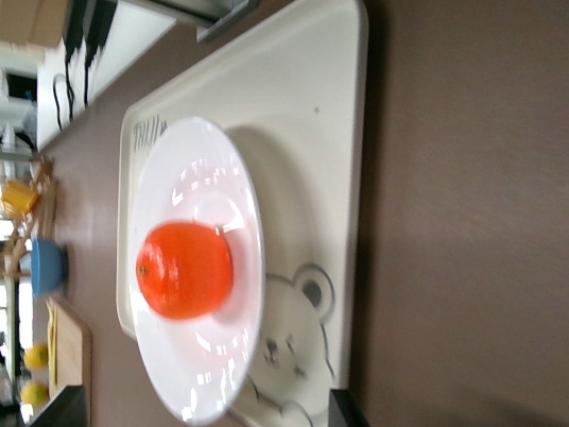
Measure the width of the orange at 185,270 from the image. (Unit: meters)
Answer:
Approximately 0.070 m.
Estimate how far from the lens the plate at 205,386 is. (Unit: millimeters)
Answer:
310 mm from the camera.
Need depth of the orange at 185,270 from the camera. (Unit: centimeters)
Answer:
It's roughly 27.9 cm from the lens.
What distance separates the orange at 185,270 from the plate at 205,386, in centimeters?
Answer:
roughly 9.5 cm
